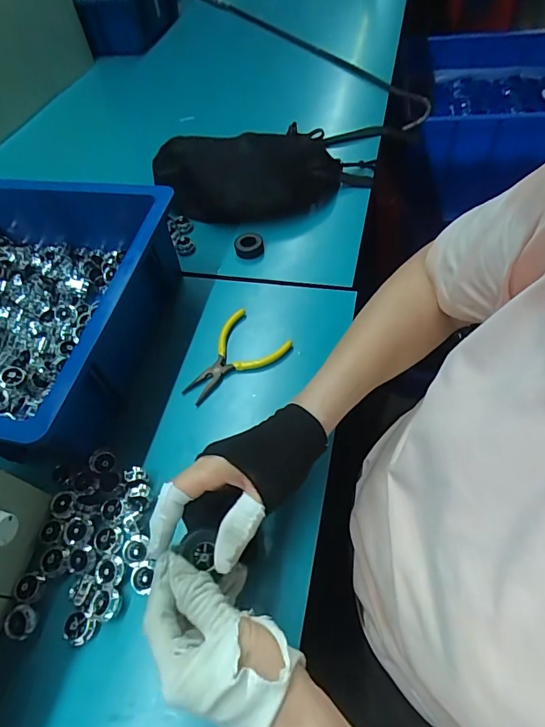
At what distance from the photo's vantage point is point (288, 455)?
339 mm

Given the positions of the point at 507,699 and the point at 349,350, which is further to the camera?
the point at 349,350

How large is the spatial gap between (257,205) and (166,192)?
0.155 metres

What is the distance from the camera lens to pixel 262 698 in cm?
24.3

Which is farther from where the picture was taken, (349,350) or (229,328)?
(229,328)

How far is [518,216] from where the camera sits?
278 mm

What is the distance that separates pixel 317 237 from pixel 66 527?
460 millimetres

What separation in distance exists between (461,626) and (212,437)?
263mm

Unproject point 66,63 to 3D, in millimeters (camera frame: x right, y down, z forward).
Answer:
(-510, -741, 1056)

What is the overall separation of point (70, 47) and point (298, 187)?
84.2cm

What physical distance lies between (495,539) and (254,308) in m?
0.353

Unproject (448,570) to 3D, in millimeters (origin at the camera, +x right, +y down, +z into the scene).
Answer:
(108, 127, 262)

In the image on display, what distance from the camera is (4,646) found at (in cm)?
33.5

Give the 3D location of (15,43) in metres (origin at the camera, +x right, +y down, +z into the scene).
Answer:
(-0.611, -0.760, 1.016)

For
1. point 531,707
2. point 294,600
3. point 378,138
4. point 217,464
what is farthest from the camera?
point 378,138

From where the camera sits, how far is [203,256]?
0.573m

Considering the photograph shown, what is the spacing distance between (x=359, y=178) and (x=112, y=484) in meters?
0.537

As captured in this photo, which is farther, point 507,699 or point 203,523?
point 203,523

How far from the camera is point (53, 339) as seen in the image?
1.524ft

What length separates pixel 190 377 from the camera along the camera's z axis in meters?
0.469

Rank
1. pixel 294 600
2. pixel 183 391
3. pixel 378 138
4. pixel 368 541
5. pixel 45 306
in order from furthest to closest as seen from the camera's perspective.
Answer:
pixel 378 138 → pixel 45 306 → pixel 183 391 → pixel 368 541 → pixel 294 600

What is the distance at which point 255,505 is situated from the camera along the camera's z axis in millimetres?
306

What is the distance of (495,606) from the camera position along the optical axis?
22.5cm
